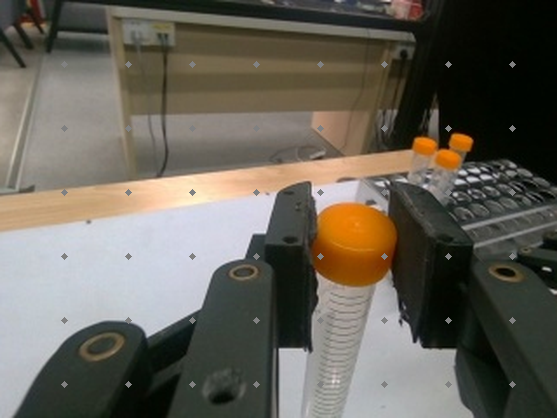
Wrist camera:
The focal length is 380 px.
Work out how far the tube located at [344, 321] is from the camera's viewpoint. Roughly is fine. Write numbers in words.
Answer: ten centimetres
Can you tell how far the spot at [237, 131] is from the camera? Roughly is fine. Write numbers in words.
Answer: two hundred thirty-six centimetres
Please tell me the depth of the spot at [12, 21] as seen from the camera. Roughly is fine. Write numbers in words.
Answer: three hundred eight centimetres
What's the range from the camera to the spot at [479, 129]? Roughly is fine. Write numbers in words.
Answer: one hundred thirty-two centimetres
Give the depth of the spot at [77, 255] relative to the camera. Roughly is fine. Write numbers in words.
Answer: thirty-six centimetres
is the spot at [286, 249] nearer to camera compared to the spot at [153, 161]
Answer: yes
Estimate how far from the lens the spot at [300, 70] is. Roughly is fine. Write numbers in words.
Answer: one hundred sixty-three centimetres
